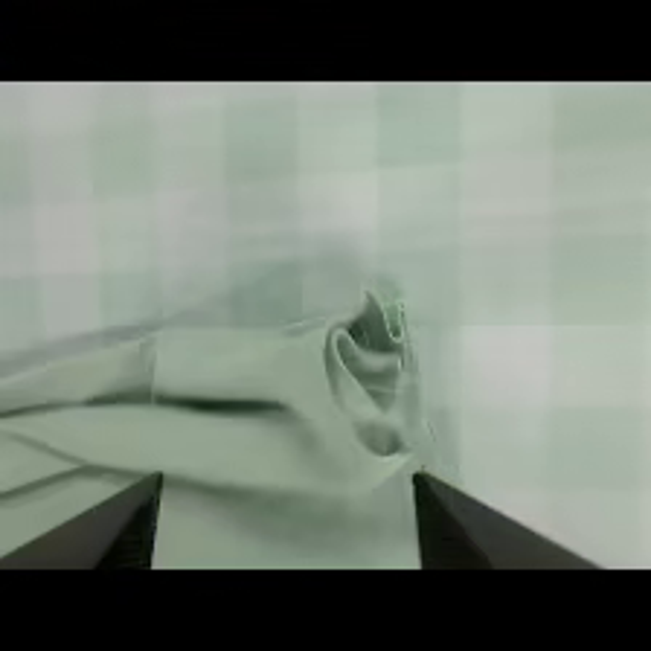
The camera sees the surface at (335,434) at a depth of 33 cm.
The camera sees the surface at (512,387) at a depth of 32 cm.
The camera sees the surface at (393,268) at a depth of 33 cm.
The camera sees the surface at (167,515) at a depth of 36 cm.
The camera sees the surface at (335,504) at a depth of 34 cm.
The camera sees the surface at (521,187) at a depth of 31 cm.
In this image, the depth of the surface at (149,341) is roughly 36 cm.
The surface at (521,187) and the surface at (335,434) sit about 15 cm from each other.
